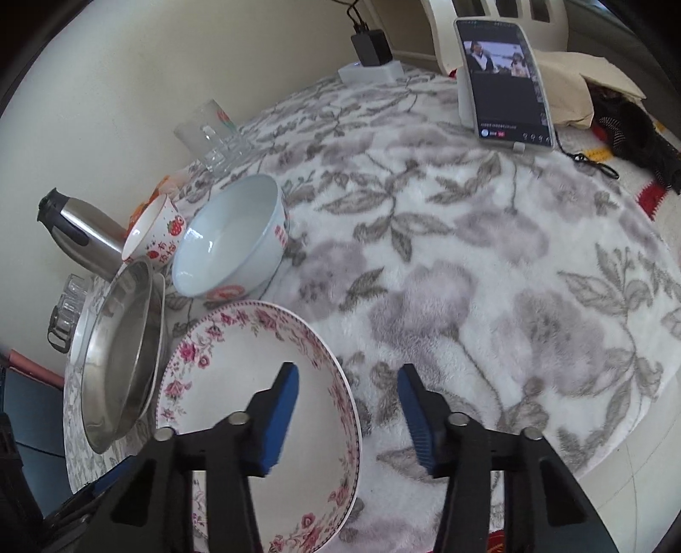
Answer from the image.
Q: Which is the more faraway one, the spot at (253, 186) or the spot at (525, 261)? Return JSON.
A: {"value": "spot at (253, 186)"}
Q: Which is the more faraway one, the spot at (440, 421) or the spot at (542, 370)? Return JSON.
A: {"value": "spot at (542, 370)"}
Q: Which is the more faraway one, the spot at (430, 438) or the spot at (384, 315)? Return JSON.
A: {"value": "spot at (384, 315)"}
